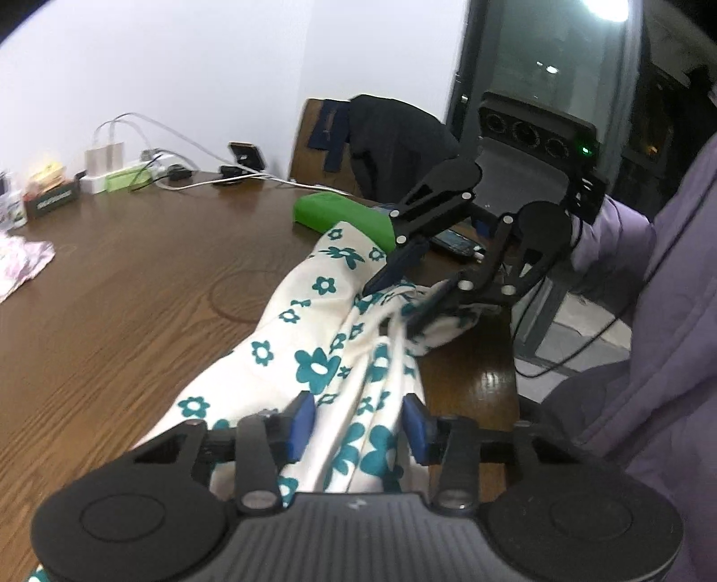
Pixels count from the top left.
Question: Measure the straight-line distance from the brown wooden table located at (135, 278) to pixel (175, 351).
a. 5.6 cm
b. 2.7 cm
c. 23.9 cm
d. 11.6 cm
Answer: d

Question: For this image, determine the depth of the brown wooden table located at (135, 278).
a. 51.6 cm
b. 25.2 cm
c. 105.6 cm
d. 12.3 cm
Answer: b

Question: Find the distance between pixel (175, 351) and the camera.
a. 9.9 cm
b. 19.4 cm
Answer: b

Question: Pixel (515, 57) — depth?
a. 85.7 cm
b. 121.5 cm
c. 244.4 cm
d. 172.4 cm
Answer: a

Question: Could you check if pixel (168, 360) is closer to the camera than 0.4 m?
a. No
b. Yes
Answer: b

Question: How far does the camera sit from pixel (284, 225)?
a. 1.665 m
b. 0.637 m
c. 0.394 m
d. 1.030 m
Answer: c

